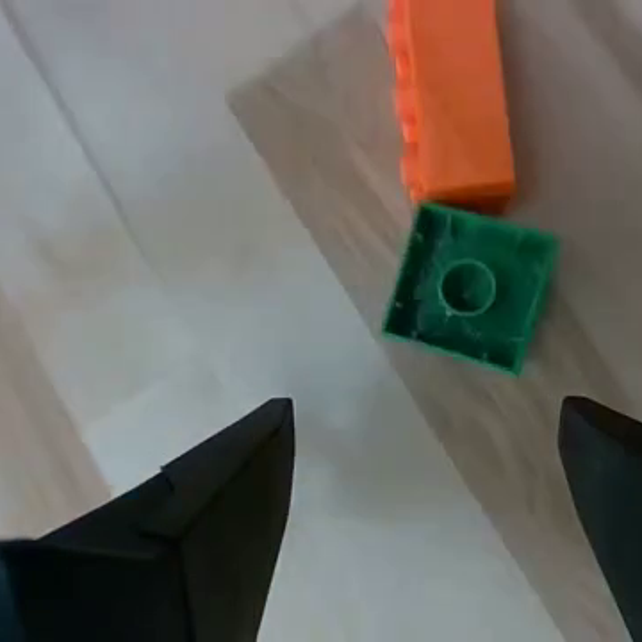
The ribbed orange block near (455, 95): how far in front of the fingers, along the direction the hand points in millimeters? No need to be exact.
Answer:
Something like 36 mm.
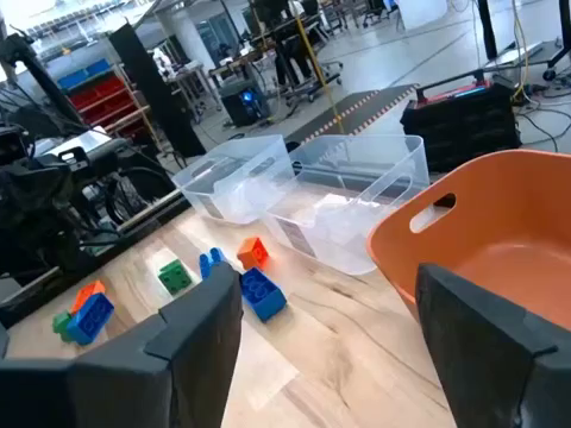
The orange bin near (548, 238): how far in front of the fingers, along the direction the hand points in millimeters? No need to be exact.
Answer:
Something like 175 mm.
